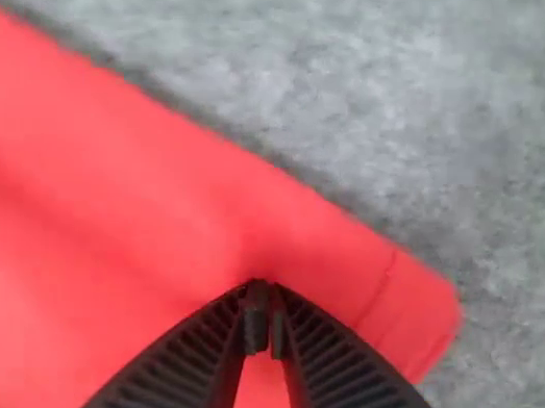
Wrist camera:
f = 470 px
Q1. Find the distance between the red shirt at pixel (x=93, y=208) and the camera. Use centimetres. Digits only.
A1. 11.3

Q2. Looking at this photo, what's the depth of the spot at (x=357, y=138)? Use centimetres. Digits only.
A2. 11.5

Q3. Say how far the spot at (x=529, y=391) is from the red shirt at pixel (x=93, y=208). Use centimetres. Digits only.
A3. 13.2

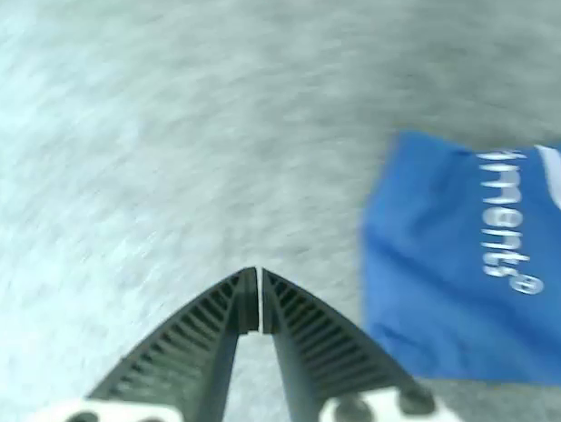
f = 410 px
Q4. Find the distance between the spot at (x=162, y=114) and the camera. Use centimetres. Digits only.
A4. 24.3

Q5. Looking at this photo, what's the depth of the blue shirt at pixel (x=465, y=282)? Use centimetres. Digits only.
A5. 24.2

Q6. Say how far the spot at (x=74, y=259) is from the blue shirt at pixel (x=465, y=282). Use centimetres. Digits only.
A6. 23.9

